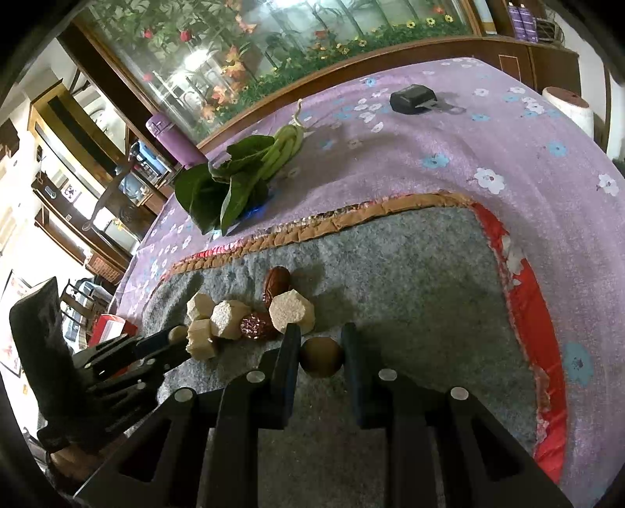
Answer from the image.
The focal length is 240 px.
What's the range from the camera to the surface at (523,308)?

8.1 cm

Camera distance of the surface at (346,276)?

14.6 cm

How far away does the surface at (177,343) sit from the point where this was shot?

15.9 cm

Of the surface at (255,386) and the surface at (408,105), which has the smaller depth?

the surface at (255,386)

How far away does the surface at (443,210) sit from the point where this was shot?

12.1 cm

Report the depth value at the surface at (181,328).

17.9 cm

